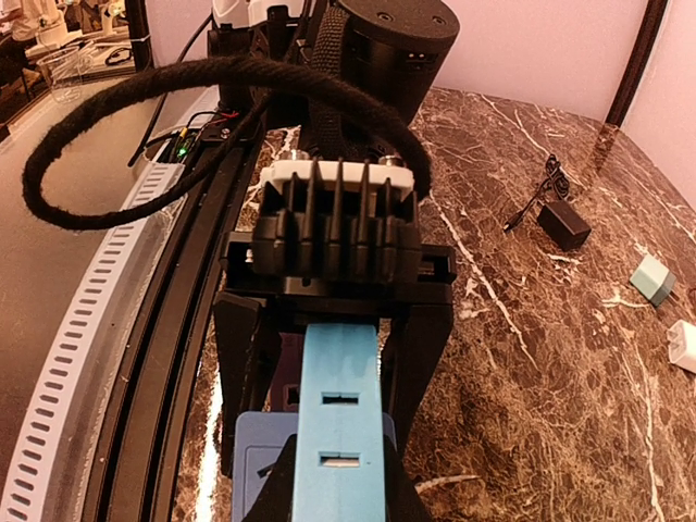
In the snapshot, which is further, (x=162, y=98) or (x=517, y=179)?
(x=162, y=98)

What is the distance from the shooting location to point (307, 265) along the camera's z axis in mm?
75

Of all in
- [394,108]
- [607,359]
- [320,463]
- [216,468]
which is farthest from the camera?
[607,359]

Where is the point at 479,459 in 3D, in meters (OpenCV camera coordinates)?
(0.088, 0.123, 0.200)

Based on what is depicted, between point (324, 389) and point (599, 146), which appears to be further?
point (599, 146)

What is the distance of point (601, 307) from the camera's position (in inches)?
11.22

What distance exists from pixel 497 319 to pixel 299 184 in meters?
0.244

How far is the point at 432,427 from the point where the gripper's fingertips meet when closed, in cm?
14.4

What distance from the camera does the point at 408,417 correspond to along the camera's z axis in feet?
0.466

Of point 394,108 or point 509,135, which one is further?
point 509,135

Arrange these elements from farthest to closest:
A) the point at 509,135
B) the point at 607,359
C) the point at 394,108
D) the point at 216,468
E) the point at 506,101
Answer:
the point at 506,101
the point at 509,135
the point at 607,359
the point at 216,468
the point at 394,108

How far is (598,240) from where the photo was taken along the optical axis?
13.74 inches

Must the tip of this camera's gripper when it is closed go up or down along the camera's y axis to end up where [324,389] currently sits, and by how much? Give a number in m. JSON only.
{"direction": "up", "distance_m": 0.025}

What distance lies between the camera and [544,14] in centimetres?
52.8

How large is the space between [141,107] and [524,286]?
1.903ft

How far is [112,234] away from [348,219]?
31.9 centimetres

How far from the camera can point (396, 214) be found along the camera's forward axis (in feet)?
0.279

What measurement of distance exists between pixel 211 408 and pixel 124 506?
87 millimetres

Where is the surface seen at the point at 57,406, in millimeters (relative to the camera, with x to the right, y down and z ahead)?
(-196, 100, 195)

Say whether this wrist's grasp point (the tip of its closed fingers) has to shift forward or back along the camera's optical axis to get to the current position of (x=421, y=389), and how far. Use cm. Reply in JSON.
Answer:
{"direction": "forward", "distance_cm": 4.8}

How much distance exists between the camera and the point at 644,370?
0.239 meters

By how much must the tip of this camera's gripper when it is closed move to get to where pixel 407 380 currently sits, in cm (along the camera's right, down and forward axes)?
(2.7, -0.5, 4.8)

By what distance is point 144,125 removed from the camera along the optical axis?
454 millimetres

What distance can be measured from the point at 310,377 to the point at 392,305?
6.9 cm

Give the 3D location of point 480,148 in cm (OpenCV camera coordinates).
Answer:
(18.9, -15.1, 45.6)

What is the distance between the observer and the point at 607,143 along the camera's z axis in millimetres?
544

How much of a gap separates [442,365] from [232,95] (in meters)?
0.404
